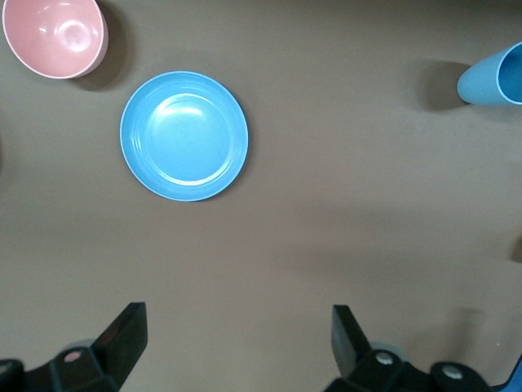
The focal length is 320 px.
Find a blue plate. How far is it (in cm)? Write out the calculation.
Pixel: (183, 134)
Edge pixels: (183, 71), (183, 200)
Span in the image = 200 - 71 = 129 px
True span ≈ 20.0 cm
Distance = focal length × true span / span in the image = 320 × 20.0 / 129 = 49.6 cm
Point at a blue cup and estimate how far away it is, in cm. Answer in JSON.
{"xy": [492, 82], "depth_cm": 41.1}
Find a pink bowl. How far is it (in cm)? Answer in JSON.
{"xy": [59, 37], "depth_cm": 46.9}
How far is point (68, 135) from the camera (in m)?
0.510
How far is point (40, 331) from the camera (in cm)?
58.1
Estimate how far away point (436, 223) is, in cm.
54.4
